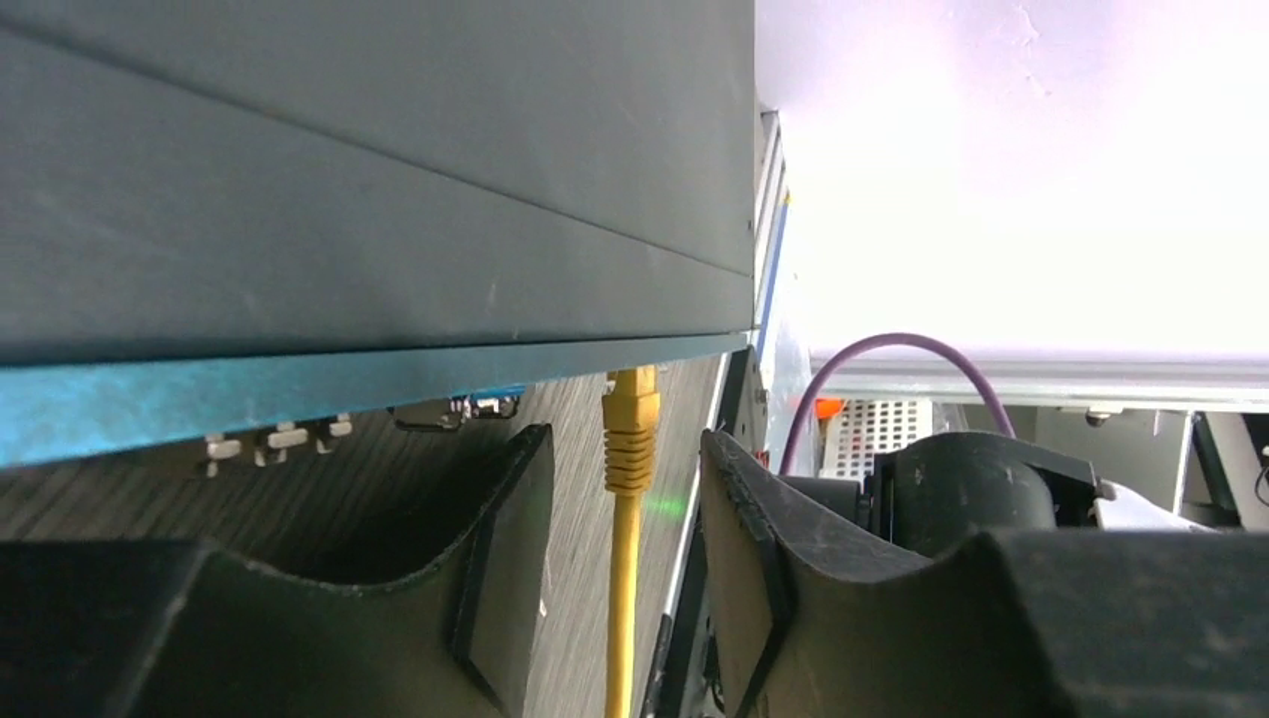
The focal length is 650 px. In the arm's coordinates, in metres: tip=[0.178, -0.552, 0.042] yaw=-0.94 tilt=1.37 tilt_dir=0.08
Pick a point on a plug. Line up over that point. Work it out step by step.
Plug: pixel (630, 427)
Going straight down, the gripper lands at: (623, 440)
Error right in the picture: about -0.012 m
Error up in the picture: about 0.004 m
Picture right, in the arm's axes = (cos(yaw), sin(yaw)) = (cos(-0.94), sin(-0.94)) = (0.590, -0.808)
Picture up, in the arm's axes = (-sin(yaw), cos(yaw)) = (0.808, 0.590)
Move = error right * picture right + error up * picture up = -0.012 * (0.590, -0.808) + 0.004 * (0.808, 0.590) = (-0.004, 0.012) m
New position = tip + move = (0.178, -0.552) + (-0.004, 0.012) = (0.174, -0.540) m
Distance to move = sqrt((-0.004)^2 + 0.012^2) = 0.013 m
Lined up before moving (within 0.02 m)? 0.013 < 0.02, so yes
